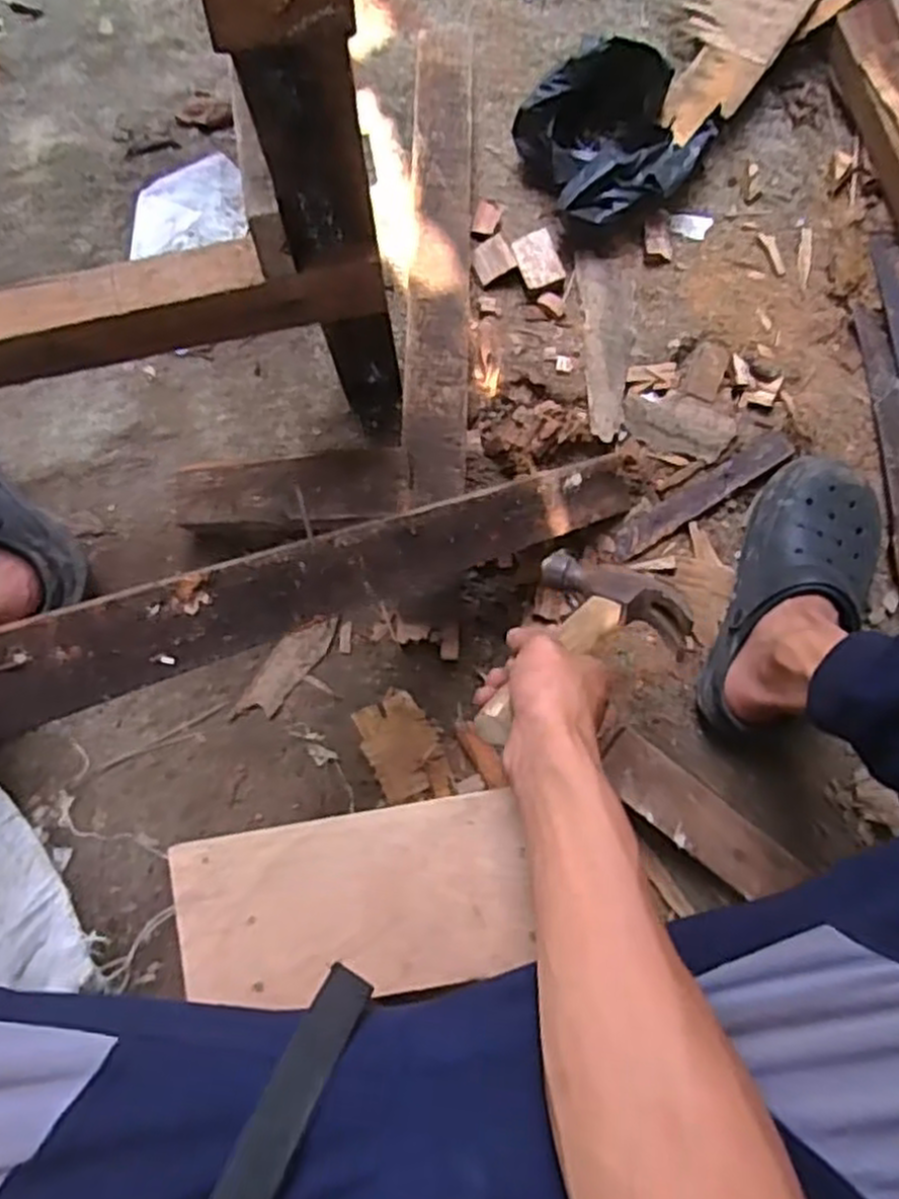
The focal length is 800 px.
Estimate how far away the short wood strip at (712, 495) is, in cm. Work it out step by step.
Endpoints: (614, 551), (789, 440)
Actual size ≈ 20.7 cm
Size in the image = sqrt((789 - 614)^2 + (551 - 440)^2) = 207 px
Distance from the camera = focal length * actual size / size in the image = 800 * 20.7 / 207 = 80.0 cm
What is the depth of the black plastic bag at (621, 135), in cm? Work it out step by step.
Endpoints: (527, 178), (673, 66)
Actual size ≈ 18.4 cm
Size in the image = sqrt((673 - 527)^2 + (178 - 66)^2) = 184 px
Distance from the camera = focal length * actual size / size in the image = 800 * 18.4 / 184 = 80.0 cm
